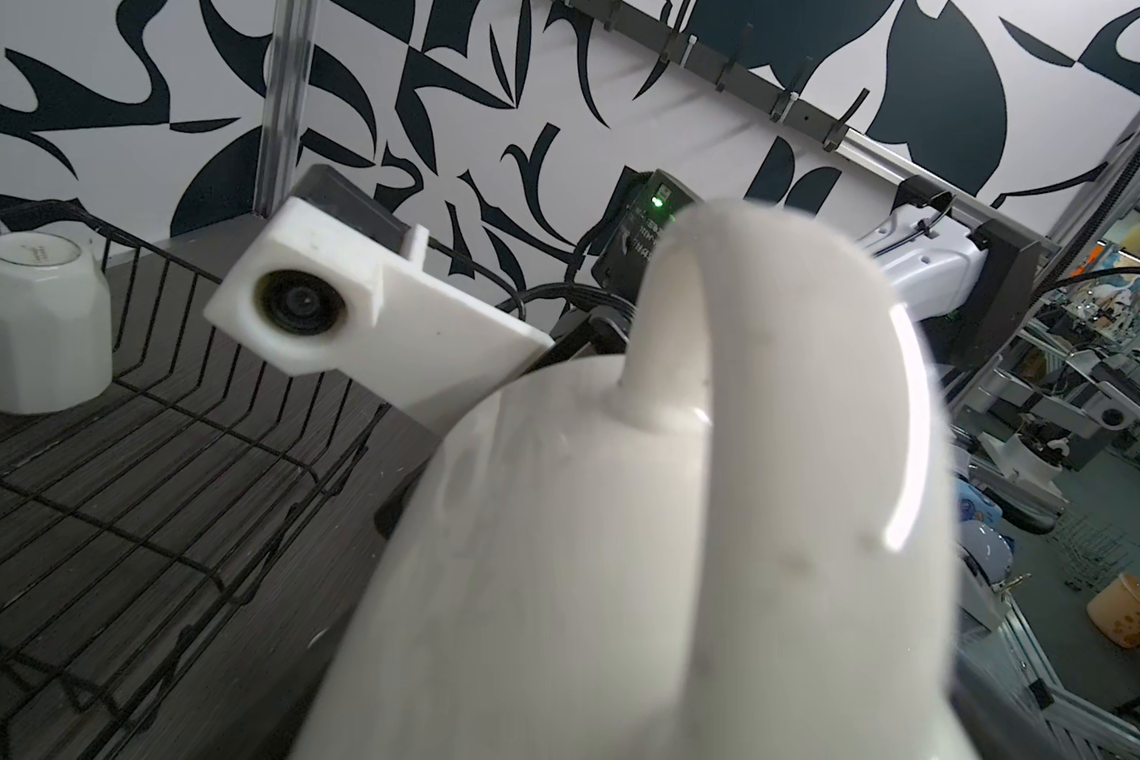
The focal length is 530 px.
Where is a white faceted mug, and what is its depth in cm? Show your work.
Pixel: (28, 296)
Endpoints: (26, 231), (37, 412)
Apparent size = √((37 - 26)² + (412 - 231)²) = 181 px
Real size ≈ 12.6 cm
Depth = focal length × real size / apparent size = 530 × 12.6 / 181 = 36.9 cm
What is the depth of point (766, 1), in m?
0.63
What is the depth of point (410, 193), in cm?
79.6
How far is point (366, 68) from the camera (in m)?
0.73
